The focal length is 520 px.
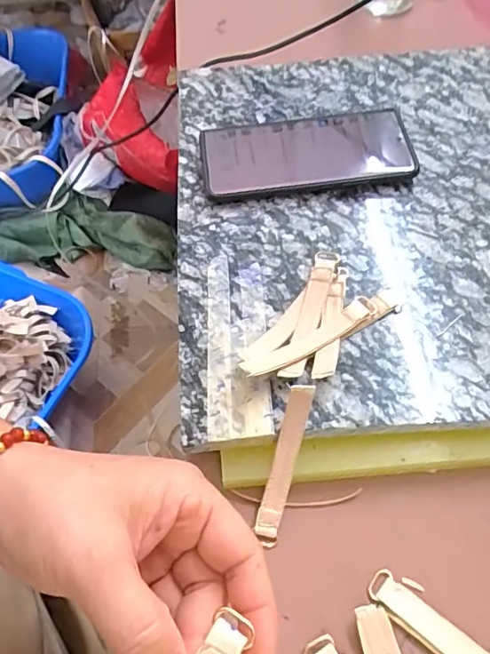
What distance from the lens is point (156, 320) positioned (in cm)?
121.1

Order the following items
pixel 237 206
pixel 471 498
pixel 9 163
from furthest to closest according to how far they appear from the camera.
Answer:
1. pixel 9 163
2. pixel 237 206
3. pixel 471 498

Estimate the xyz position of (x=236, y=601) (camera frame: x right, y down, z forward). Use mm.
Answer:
(-3, 109, 207)

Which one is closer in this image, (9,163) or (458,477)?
(458,477)

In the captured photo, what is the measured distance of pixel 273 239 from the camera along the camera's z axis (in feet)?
1.237

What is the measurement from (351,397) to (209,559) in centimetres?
13.7

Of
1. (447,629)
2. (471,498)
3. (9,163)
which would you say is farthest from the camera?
(9,163)

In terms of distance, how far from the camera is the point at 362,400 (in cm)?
31.3

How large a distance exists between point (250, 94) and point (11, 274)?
31.07 inches

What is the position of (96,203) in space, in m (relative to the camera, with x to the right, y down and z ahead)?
(-0.351, -0.290, 1.230)

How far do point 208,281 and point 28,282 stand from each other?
32.77 inches

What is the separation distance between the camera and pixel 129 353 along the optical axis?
1.157 meters

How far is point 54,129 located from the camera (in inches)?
50.06

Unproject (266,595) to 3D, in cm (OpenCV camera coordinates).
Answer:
(0.9, 10.6, 20.6)

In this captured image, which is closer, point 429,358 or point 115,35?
point 429,358

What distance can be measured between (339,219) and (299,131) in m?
0.085

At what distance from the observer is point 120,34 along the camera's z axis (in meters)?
1.196

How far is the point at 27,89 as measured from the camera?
4.670ft

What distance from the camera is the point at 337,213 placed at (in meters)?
0.384

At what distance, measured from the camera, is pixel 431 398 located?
31.1 cm

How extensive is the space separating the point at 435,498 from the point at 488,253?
17.1cm

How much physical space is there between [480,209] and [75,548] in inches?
13.65

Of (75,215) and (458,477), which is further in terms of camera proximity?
(75,215)
